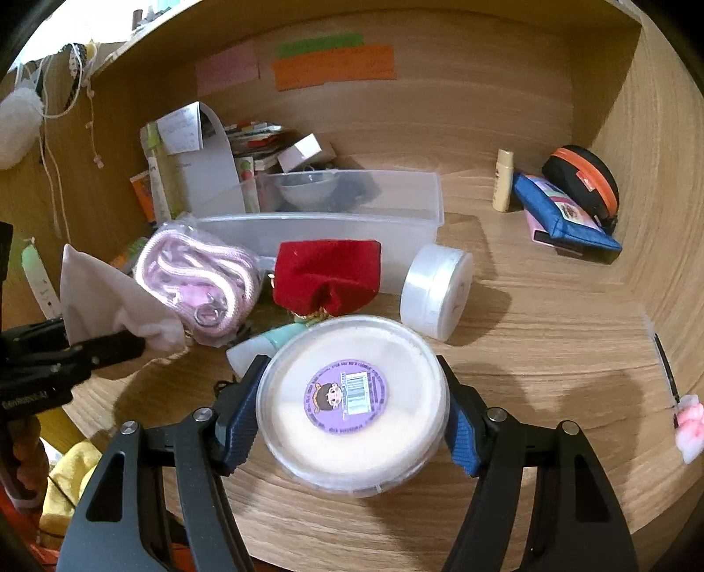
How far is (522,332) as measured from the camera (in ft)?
0.609

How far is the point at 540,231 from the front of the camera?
0.931 ft

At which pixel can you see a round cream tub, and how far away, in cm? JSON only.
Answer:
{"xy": [352, 396], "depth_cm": 8.5}

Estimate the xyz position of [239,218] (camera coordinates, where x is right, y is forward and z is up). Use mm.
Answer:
(-99, 229, 68)

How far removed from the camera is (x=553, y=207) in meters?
0.246

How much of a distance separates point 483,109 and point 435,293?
1.240 feet

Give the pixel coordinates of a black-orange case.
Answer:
(581, 175)

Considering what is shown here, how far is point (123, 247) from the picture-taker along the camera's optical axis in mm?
372

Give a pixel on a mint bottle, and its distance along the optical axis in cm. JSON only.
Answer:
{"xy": [263, 347], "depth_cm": 16.3}

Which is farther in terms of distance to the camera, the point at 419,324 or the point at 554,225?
the point at 554,225

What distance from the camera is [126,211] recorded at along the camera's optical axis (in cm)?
36.2

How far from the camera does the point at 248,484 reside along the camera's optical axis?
0.381 ft

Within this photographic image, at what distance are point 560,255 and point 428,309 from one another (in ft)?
0.830

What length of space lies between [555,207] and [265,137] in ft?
1.304

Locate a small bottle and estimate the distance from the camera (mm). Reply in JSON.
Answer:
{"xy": [504, 179], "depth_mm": 343}

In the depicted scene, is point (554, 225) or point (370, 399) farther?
point (554, 225)

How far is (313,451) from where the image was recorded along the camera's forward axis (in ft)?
0.243

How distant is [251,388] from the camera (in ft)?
0.293

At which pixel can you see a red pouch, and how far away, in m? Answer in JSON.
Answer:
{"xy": [325, 272], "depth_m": 0.184}

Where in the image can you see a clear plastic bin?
(352,224)

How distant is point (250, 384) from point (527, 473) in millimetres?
152

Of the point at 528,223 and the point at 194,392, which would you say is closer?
the point at 194,392

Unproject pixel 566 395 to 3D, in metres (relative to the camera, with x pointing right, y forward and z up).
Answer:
(0.151, 0.133, -0.071)
